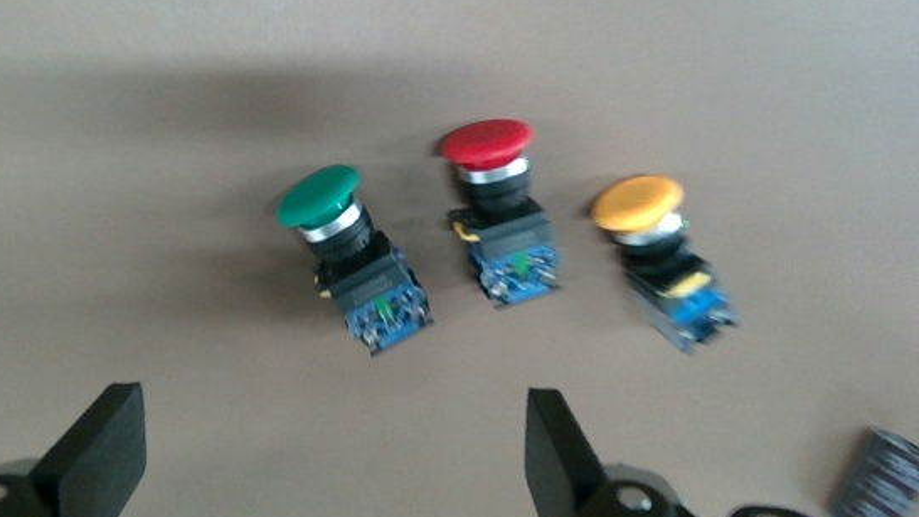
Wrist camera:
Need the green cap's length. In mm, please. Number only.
38
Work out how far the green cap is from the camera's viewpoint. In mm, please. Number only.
268
